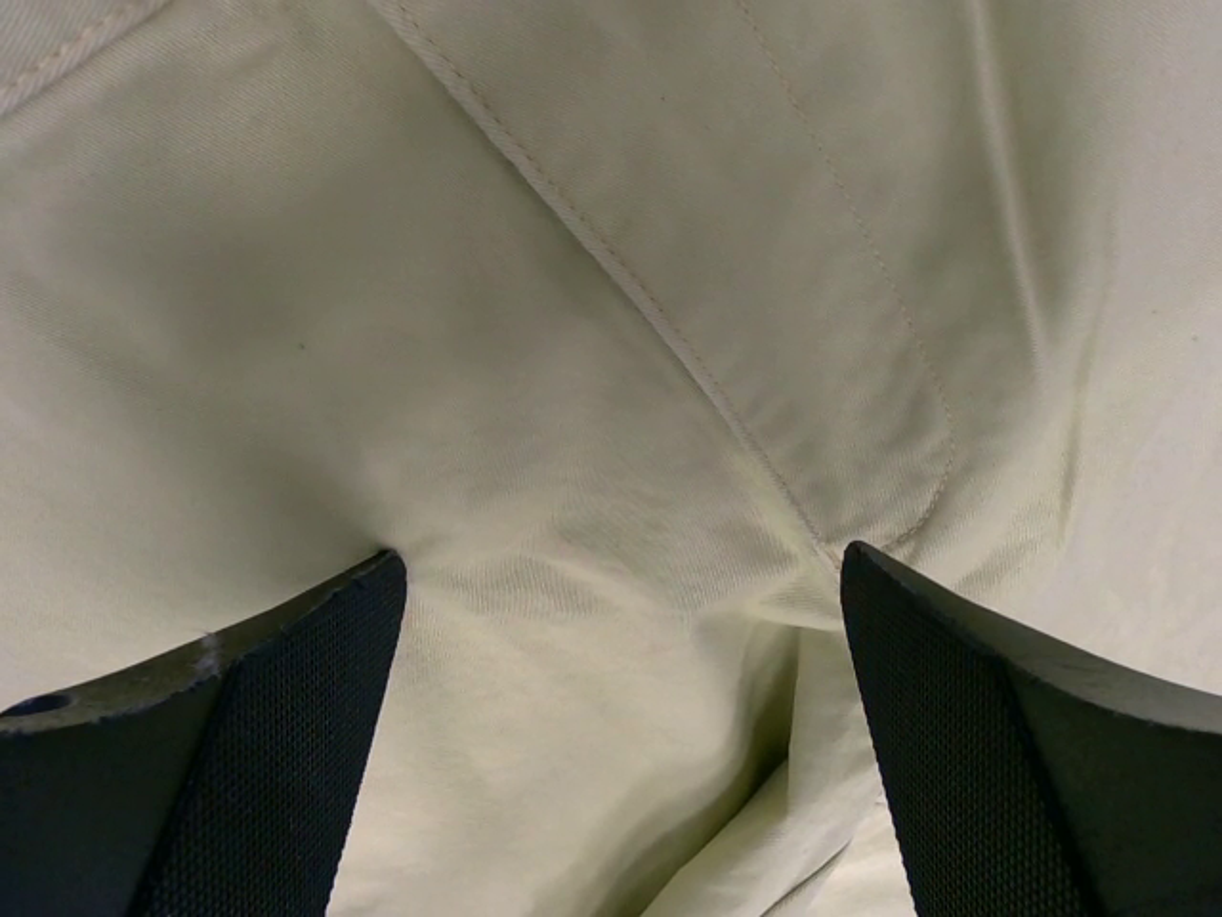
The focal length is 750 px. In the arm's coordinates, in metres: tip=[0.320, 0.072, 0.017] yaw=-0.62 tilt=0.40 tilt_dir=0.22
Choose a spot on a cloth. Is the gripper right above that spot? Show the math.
Cloth: at (600, 306)
Going straight down, the gripper lands at: (598, 518)
Gap right in the image ≈ 0.001 m
Gap up in the image ≈ 0.049 m
Image right, in the arm's axes = (cos(yaw), sin(yaw)) = (cos(-0.62), sin(-0.62)) = (0.814, -0.581)
Image up, in the arm's axes = (-sin(yaw), cos(yaw)) = (0.581, 0.814)
Move = gap right × image right + gap up × image up = 0.001 × (0.814, -0.581) + 0.049 × (0.581, 0.814) = (0.029, 0.039) m
New position = tip + move = (0.320, 0.072) + (0.029, 0.039) = (0.349, 0.111) m
Distance to move = √(0.029² + 0.039²) = 0.049 m
Lined up (within 0.02 m)? 0.049 ≥ 0.02, so no
